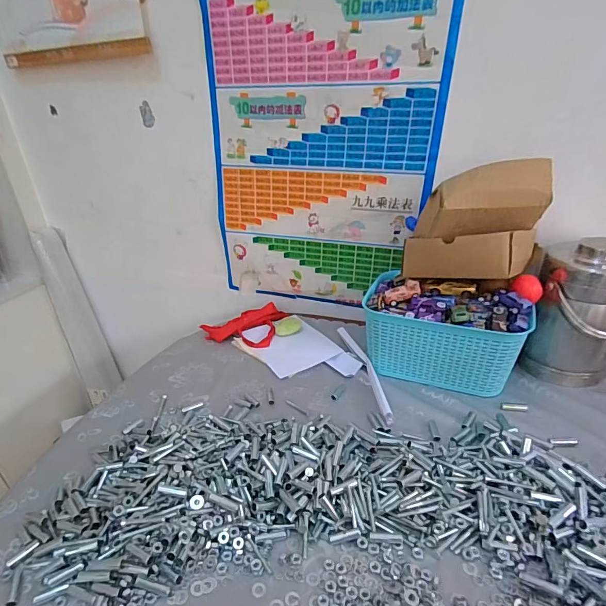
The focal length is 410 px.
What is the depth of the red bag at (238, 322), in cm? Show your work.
Edges: (206, 337), (284, 312)
True span ~ 19.6 cm
Apparent span = sqrt((284 - 206)**2 + (337 - 312)**2) = 82 px
Distance = focal length * true span / apparent span = 410 * 19.6 / 82 = 98.0 cm
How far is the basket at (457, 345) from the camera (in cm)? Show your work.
Edges: (362, 303), (525, 343)
True span ~ 31.6 cm
Apparent span = sqrt((525 - 362)**2 + (343 - 303)**2) = 168 px
Distance = focal length * true span / apparent span = 410 * 31.6 / 168 = 77.1 cm
